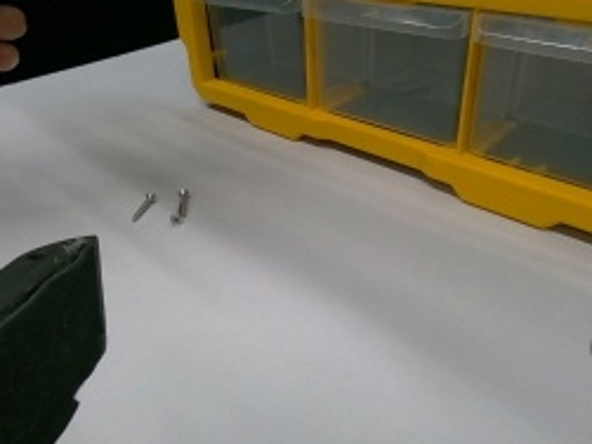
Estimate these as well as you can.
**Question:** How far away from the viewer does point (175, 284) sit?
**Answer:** ~25.9 centimeters

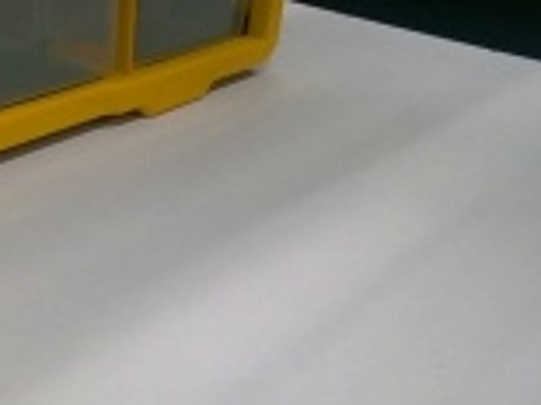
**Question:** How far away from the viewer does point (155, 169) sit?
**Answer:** ~36.2 centimeters

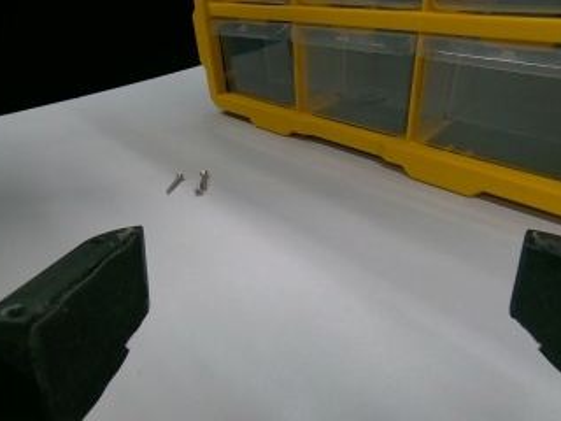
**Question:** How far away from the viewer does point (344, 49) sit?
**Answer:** ~31.0 centimeters

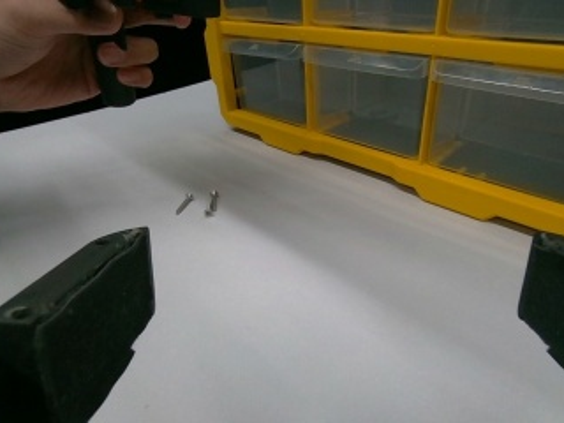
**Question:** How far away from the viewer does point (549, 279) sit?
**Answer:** ~8.3 centimeters

